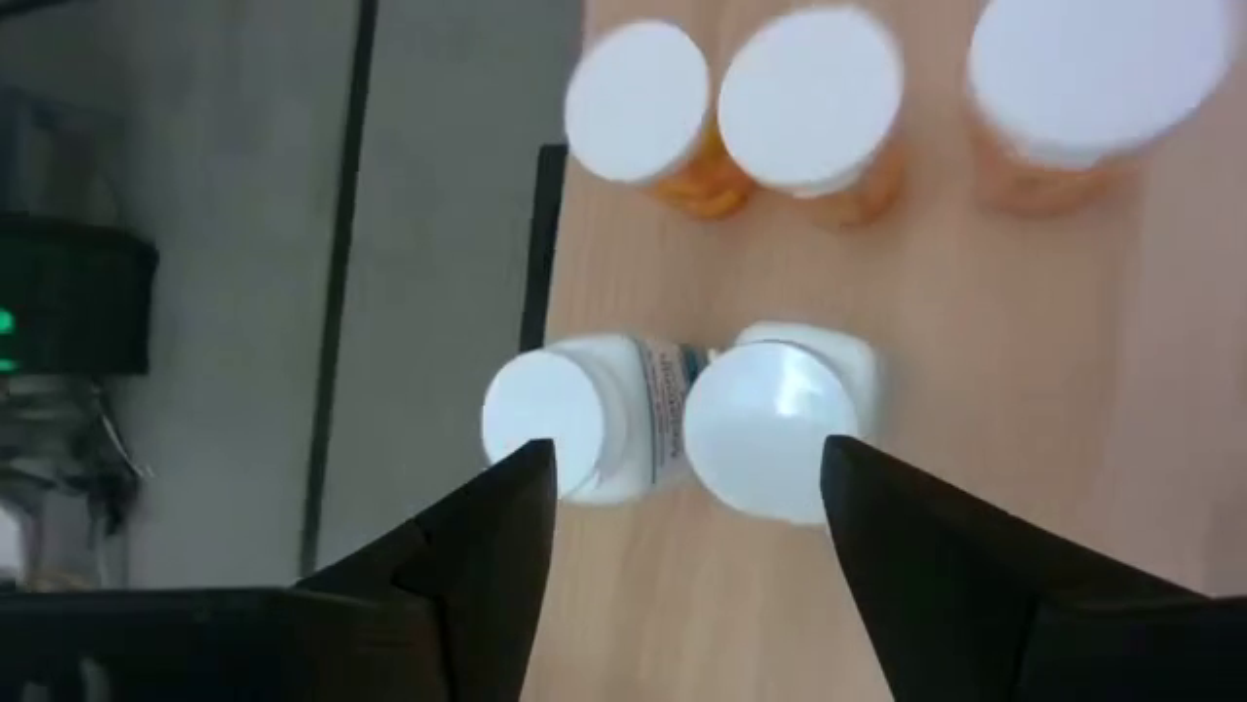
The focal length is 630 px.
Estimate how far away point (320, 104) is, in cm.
166.1
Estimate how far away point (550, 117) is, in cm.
132.0
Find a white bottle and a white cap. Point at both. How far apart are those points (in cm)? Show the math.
White bottle: at (591, 392), depth ≈ 16.3 cm
White cap: at (811, 88), depth ≈ 15.5 cm
Difference across the image ≈ 9.3 cm
Depth difference = 16.3 - 15.5 = 0.8 cm
Straight-line distance = √(difference across the image² + depth difference²) = √(9.3² + 0.8²) = 9.3 cm
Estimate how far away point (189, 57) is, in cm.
193.8
